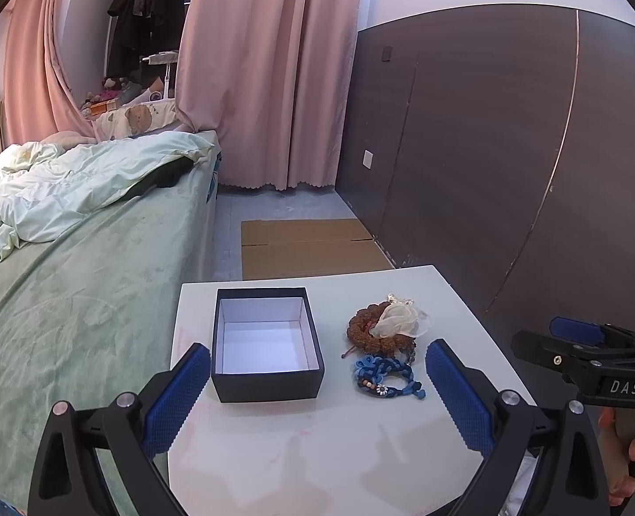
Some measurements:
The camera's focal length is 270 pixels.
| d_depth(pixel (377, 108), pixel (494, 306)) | 0.57 m |
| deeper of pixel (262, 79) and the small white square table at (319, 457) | Pixel (262, 79) |
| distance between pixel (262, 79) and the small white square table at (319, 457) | 1.65 m |
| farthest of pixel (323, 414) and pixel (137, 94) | Pixel (137, 94) |
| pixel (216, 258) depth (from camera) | 1.17 m |
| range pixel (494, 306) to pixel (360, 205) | 1.03 m |
